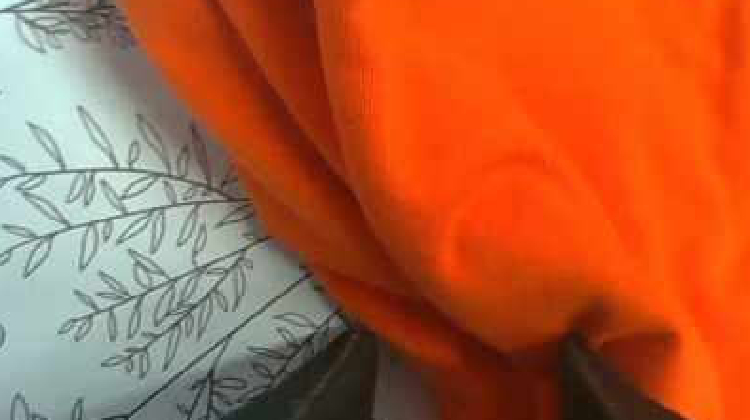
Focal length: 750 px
[INFO] end effector to the orange cloth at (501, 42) axial: 3.4 cm
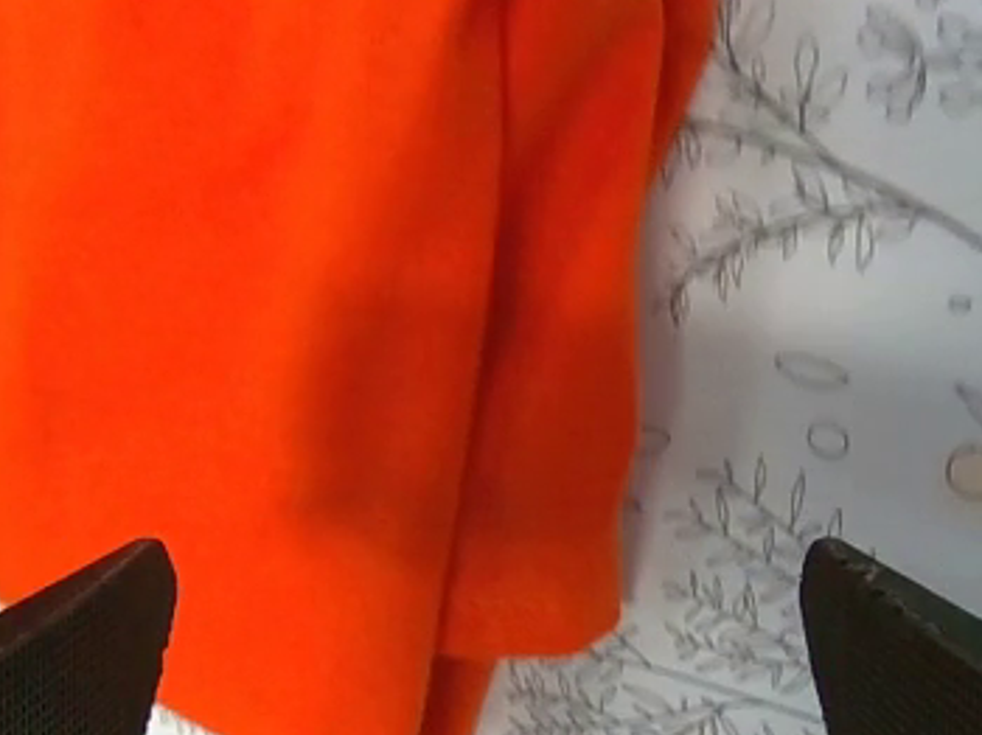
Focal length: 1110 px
[INFO] end effector to the orange cloth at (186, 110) axial: 7.2 cm
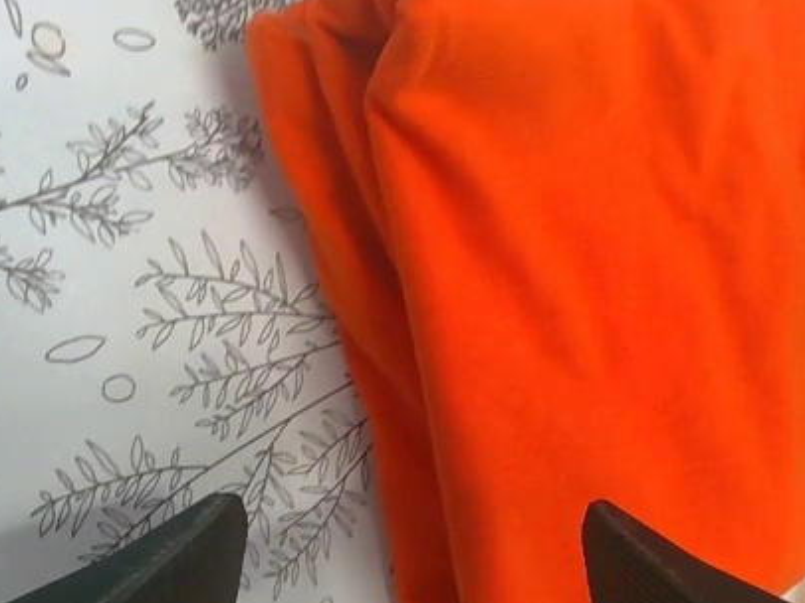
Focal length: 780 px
[INFO] end effector to the orange cloth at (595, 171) axial: 8.5 cm
